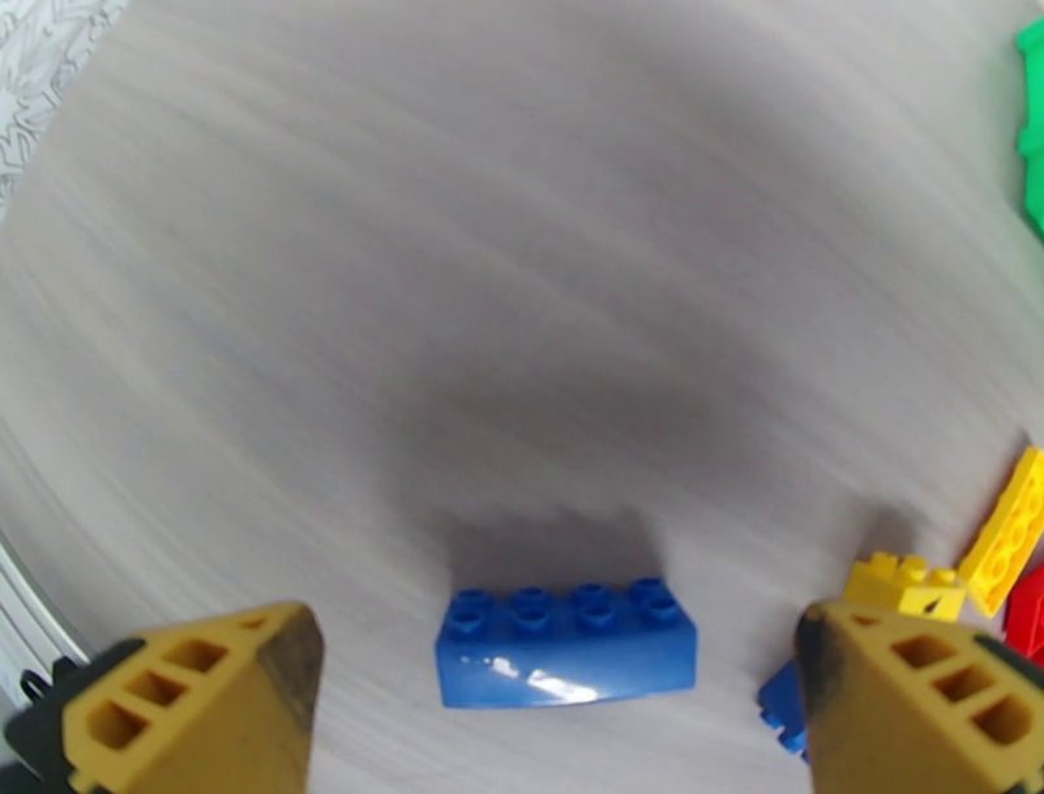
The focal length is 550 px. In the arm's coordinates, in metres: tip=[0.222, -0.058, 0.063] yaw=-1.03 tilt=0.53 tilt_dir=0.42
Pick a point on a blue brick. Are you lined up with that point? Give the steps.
Blue brick: at (527, 649)
Going straight down, the gripper lands at: (540, 565)
Error right in the picture ≈ -0.005 m
Error up in the picture ≈ -0.013 m
Picture right, in the arm's axes = (cos(yaw), sin(yaw)) = (cos(-1.03), sin(-1.03)) = (0.515, -0.857)
Picture up, in the arm's axes = (-sin(yaw), cos(yaw)) = (0.857, 0.515)
Move = error right × picture right + error up × picture up = -0.005 × (0.515, -0.857) + (-0.013) × (0.857, 0.515) = (-0.014, -0.002) m
Target = tip + move = (0.222, -0.058) + (-0.014, -0.002) = (0.208, -0.060) m
Distance to move = √((-0.014)² + (-0.002)²) = 0.014 m
Lined up (within 0.02 m)? 0.014 < 0.02, so yes
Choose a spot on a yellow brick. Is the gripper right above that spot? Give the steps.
Yellow brick: at (886, 583)
Going straight down, the gripper lands at: (540, 565)
Error right in the picture ≈ 0.103 m
Error up in the picture ≈ -0.011 m
Picture right, in the arm's axes = (cos(yaw), sin(yaw)) = (cos(-1.03), sin(-1.03)) = (0.515, -0.857)
Picture up, in the arm's axes = (-sin(yaw), cos(yaw)) = (0.857, 0.515)
Move = error right × picture right + error up × picture up = 0.103 × (0.515, -0.857) + (-0.011) × (0.857, 0.515) = (0.044, -0.094) m
Target = tip + move = (0.222, -0.058) + (0.044, -0.094) = (0.266, -0.152) m
Distance to move = √(0.044² + (-0.094)²) = 0.104 m
Lined up (within 0.02 m)? 0.104 ≥ 0.02, so no
